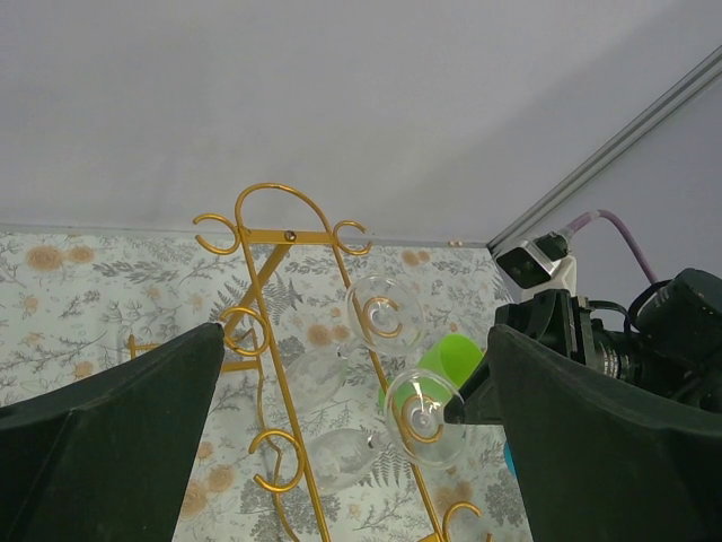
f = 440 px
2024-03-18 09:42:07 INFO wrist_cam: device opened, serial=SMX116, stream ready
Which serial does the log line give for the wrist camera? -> SMX116
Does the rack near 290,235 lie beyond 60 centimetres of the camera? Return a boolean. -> false
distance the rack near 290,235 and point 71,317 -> 37.8 centimetres
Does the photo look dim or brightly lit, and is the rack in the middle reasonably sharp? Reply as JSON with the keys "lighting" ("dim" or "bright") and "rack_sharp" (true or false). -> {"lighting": "dim", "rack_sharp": true}
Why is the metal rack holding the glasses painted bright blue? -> It's gold, not blue.
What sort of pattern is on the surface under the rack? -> It has a botanical print of flowers, leaves and ferns on a pale background.
